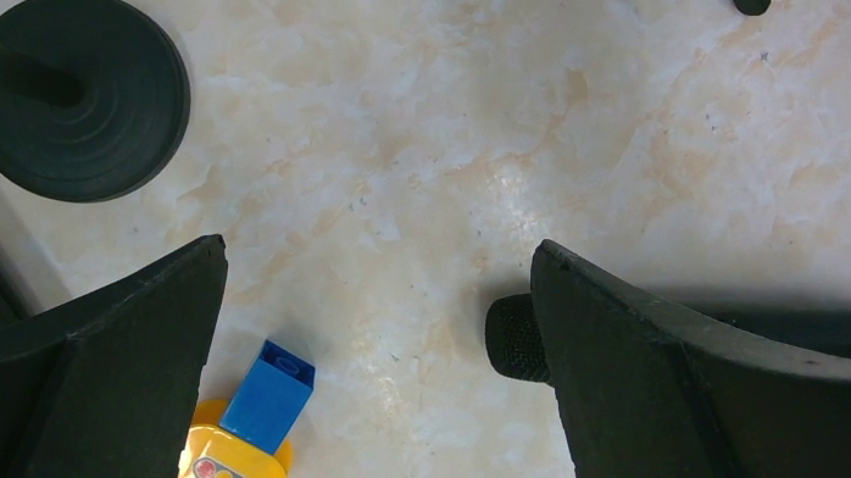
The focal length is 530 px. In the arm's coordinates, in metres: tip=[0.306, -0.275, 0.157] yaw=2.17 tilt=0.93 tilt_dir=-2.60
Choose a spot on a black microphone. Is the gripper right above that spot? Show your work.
Black microphone: pixel (513, 343)
Where the gripper would land: (353, 235)
Offset right in the picture ≈ 0.076 m
Offset up in the picture ≈ -0.050 m
Picture right, in the arm's axes = (cos(yaw), sin(yaw)) = (cos(2.17), sin(2.17)) = (-0.564, 0.826)
Picture up, in the arm's axes = (-sin(yaw), cos(yaw)) = (-0.826, -0.564)
Move = offset right * picture right + offset up * picture up = 0.076 * (-0.564, 0.826) + (-0.050) * (-0.826, -0.564) = (-0.002, 0.091) m
Target = tip + move = (0.306, -0.275) + (-0.002, 0.091) = (0.304, -0.184) m
Distance to move = sqrt((-0.002)^2 + 0.091^2) = 0.091 m
Lined up (within 0.02 m)? 0.091 >= 0.02, so no
